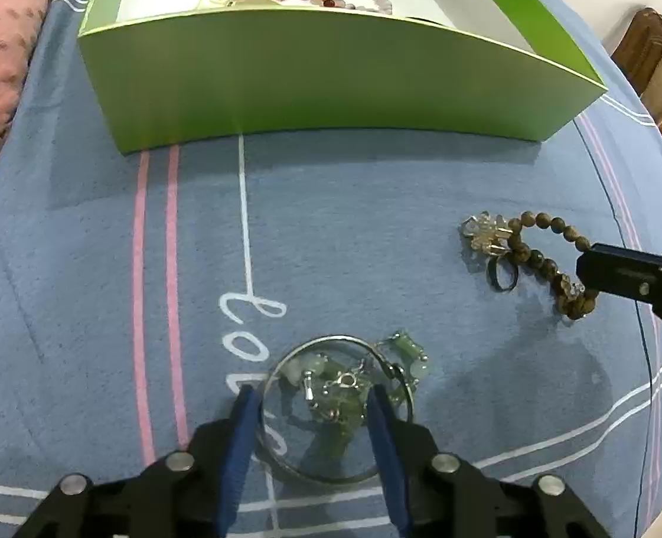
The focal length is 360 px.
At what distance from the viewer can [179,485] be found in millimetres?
63

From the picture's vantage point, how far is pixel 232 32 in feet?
0.330

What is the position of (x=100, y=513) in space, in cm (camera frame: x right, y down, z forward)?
(-4.9, 5.2, 5.3)

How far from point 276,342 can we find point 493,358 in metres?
0.105

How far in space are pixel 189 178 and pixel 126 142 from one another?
0.035 metres

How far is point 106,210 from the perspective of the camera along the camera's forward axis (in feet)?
0.438

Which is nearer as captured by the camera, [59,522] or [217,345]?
[59,522]

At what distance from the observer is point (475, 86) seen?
15.7 cm

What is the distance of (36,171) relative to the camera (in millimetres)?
128

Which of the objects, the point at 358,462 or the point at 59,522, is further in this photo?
the point at 358,462

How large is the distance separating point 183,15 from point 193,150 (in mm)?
73

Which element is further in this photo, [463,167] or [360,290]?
[463,167]

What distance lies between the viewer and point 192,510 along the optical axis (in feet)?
0.190

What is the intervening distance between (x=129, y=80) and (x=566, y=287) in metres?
0.236

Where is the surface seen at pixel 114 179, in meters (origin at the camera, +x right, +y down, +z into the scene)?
(-0.095, -0.042, 0.138)

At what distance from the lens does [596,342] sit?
0.186 meters

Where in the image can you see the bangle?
(336,407)

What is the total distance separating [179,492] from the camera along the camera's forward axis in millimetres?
62
